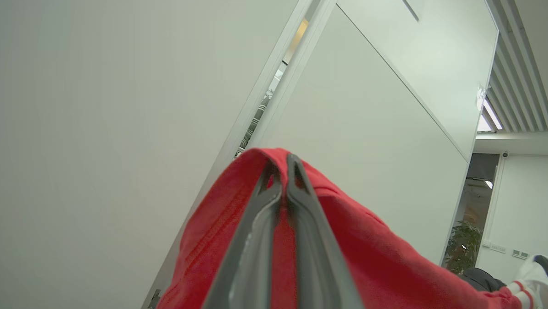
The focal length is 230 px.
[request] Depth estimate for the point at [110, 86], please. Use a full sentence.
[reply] The depth of the point at [110, 86] is 33.5 centimetres.
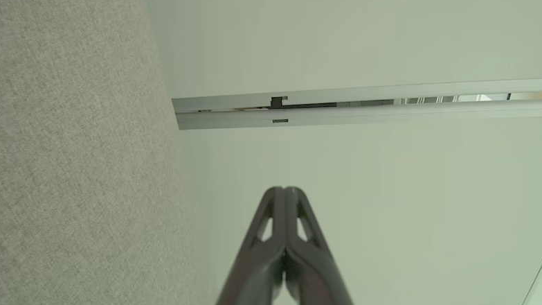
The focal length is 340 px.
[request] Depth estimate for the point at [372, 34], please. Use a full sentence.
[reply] The depth of the point at [372, 34] is 66.4 centimetres.
